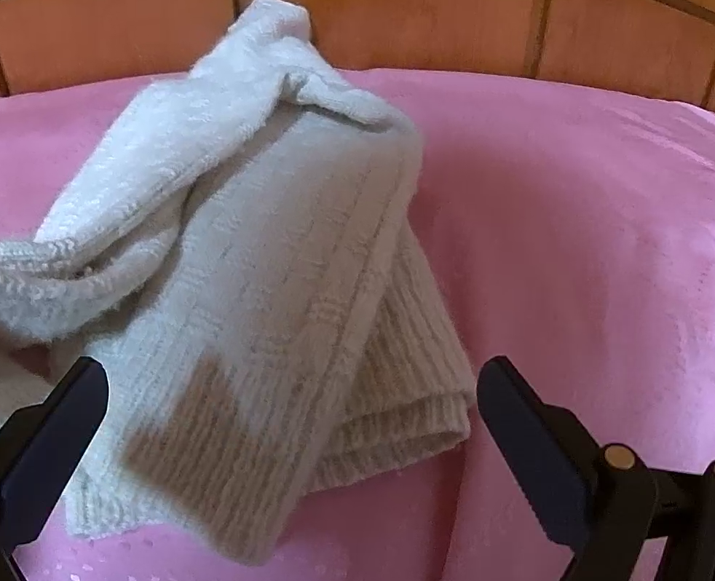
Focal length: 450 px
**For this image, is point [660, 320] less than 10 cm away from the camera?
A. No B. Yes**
A

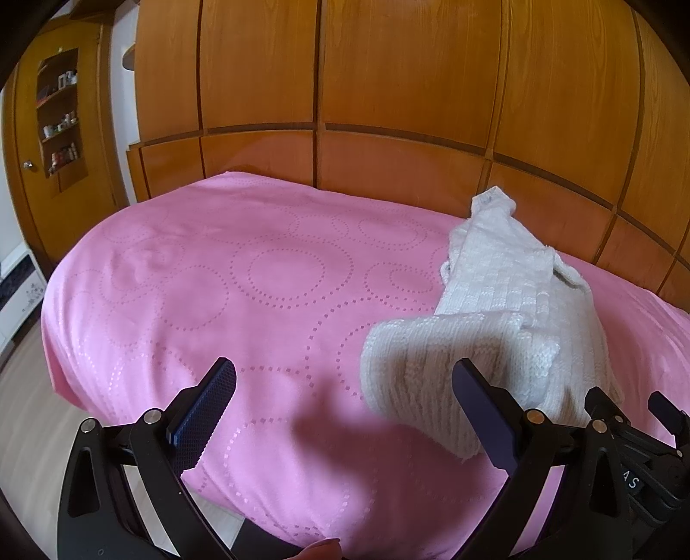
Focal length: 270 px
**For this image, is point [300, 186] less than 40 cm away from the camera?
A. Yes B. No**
B

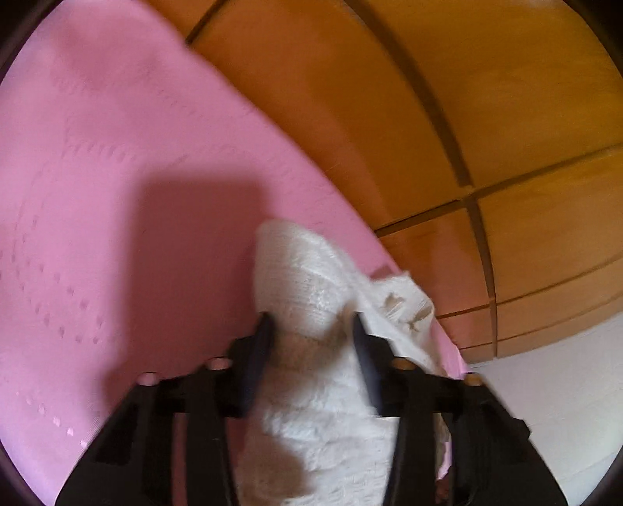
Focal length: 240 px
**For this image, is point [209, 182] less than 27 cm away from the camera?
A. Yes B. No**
A

